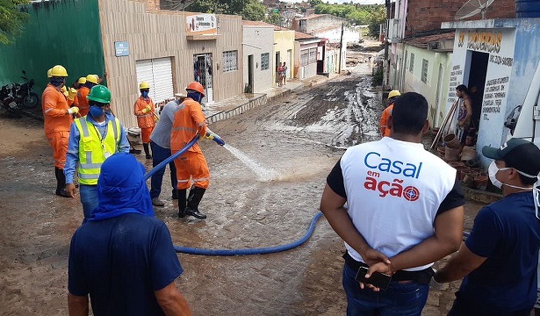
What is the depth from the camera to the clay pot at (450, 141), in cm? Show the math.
Edges: (443, 141), (459, 141)
Real span across the line of sight ~ 33.0 cm
Span in pixels = 459 - 443 = 16 px
Focal length ~ 420 px
Distance from the camera = focal length * real span / span in pixels = 420 * 33.0 / 16 = 866.2 cm
